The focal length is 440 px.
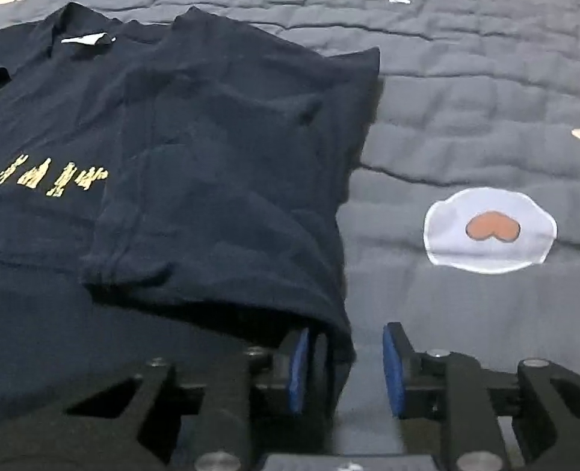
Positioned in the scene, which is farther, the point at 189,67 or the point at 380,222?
the point at 189,67

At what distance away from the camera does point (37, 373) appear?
153mm

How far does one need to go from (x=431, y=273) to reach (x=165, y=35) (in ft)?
0.98

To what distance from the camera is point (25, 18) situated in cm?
45.1

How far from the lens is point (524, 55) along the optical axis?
0.34m

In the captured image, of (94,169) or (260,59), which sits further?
(260,59)

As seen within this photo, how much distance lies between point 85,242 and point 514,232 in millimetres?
205

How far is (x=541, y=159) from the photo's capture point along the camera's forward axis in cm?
23.9

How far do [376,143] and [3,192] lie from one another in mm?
225

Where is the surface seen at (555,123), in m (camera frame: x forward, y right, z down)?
(0.266, 0.183, -0.079)

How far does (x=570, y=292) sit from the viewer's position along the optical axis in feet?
0.56

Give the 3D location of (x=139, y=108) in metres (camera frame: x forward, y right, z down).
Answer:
(0.261, -0.095, -0.077)

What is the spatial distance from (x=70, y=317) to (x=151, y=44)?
0.27 meters

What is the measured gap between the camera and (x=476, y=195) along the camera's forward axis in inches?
8.65

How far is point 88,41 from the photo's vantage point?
330 millimetres

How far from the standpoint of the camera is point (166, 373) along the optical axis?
0.09 m

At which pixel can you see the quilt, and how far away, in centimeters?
[535, 65], 32.6 centimeters
